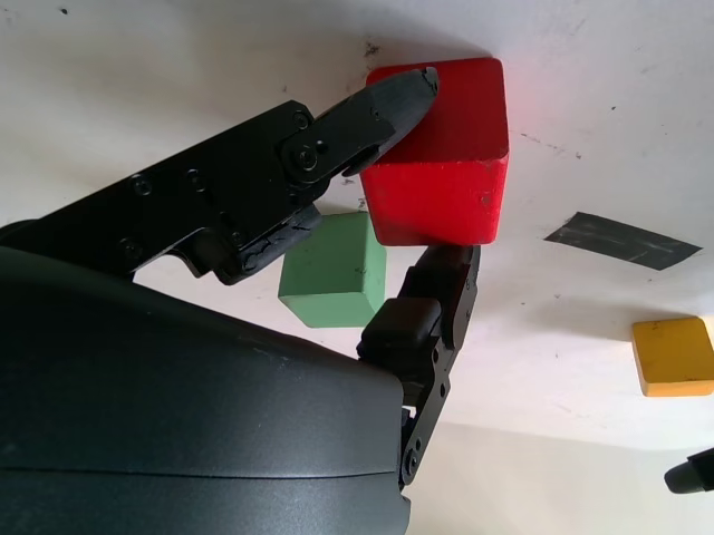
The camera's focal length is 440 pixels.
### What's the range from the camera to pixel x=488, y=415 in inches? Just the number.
26.3

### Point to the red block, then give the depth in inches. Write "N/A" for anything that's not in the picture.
x=442, y=145, 5.3 inches

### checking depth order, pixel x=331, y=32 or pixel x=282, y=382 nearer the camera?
pixel x=282, y=382

